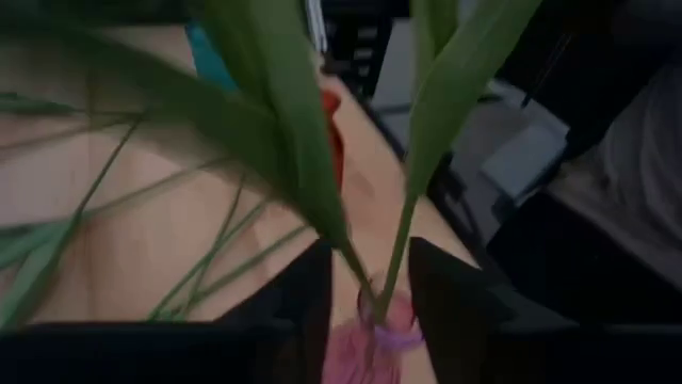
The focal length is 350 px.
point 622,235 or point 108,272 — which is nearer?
point 108,272

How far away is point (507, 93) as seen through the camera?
7.434 ft

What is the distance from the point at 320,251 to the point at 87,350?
61 millimetres

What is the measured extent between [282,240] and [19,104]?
352mm

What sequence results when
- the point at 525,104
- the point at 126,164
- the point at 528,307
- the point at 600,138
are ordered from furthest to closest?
1. the point at 525,104
2. the point at 600,138
3. the point at 126,164
4. the point at 528,307

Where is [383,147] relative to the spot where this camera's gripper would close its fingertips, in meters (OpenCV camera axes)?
(0.041, -0.080, 0.335)

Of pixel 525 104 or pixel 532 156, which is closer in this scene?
pixel 532 156

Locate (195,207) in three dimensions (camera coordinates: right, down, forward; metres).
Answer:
(-0.146, 0.012, 0.340)

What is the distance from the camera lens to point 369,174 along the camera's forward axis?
40.7 centimetres

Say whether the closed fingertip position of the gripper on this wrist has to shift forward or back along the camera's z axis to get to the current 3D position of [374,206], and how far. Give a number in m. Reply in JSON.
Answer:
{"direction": "forward", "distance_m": 0.266}

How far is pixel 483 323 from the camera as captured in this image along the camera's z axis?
6.2 cm

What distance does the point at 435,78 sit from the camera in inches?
4.26

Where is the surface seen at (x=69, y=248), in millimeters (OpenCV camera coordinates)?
(-233, 45, 291)

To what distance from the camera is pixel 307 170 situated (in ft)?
0.314

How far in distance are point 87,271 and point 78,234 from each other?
0.137ft

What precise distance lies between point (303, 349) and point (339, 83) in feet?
1.659

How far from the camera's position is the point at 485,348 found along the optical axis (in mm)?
61

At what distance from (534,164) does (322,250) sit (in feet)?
2.523

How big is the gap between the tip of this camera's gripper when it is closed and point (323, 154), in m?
0.037

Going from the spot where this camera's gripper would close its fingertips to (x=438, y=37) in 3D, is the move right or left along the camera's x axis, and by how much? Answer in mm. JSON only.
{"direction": "right", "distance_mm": 21}

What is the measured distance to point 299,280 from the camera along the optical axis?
74 mm

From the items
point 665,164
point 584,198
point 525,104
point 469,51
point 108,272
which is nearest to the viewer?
point 469,51

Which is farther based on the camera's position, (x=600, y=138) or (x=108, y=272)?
(x=600, y=138)

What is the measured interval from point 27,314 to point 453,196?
385 millimetres

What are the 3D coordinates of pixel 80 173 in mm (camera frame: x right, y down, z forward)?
(-264, -22, 343)

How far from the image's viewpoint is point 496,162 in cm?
72.5

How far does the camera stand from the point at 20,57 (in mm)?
450
